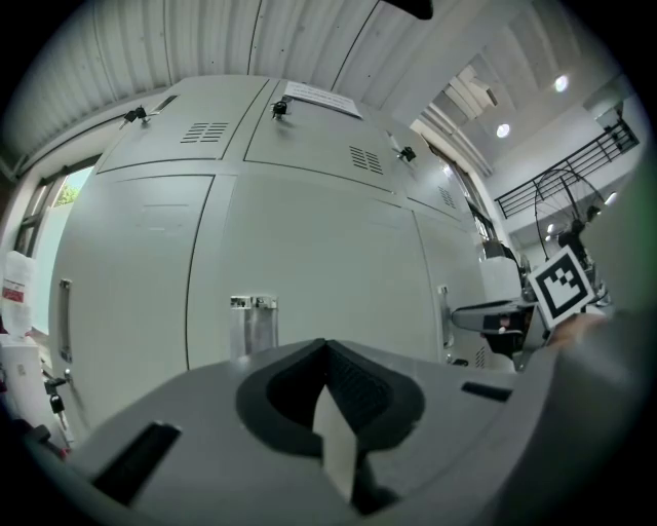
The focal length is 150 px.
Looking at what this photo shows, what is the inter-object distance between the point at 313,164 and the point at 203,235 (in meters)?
0.177

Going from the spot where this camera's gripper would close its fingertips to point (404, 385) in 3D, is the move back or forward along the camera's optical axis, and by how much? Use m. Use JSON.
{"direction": "back", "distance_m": 0.060}

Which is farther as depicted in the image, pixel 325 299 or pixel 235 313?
pixel 325 299

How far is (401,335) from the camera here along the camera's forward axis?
0.180 metres

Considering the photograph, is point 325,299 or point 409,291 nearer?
point 325,299

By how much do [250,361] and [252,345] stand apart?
6.5 cm

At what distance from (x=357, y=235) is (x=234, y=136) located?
0.244 meters

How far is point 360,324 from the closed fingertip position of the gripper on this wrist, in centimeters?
6.5

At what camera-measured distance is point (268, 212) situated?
0.538 ft

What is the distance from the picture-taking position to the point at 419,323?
19.6 cm

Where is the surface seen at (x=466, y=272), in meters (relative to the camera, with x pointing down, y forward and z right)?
(0.023, 0.290, 0.327)

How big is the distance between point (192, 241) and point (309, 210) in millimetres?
135

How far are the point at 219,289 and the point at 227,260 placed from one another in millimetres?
29

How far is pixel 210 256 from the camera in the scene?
130 millimetres

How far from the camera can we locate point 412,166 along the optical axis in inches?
12.92

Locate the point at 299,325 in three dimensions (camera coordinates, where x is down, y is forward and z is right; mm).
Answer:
(60, 143, -27)

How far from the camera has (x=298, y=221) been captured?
0.173 meters

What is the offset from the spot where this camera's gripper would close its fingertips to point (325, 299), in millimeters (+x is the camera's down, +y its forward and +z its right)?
(-15, 49, -9)

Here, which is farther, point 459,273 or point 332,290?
point 459,273

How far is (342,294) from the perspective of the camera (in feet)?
0.549

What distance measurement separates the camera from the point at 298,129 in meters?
0.225

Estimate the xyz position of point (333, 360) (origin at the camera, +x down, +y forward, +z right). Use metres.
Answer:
(0.064, 0.093, 0.004)

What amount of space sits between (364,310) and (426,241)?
0.186 meters

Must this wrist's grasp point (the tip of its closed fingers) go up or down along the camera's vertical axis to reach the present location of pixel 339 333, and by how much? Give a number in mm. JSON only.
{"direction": "down", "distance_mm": 21}

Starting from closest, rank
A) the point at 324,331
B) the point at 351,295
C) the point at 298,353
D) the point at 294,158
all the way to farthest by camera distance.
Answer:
the point at 298,353, the point at 324,331, the point at 351,295, the point at 294,158

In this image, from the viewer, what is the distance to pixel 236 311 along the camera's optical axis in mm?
126

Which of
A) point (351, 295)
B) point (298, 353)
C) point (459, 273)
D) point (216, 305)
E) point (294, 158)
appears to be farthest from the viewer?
point (459, 273)
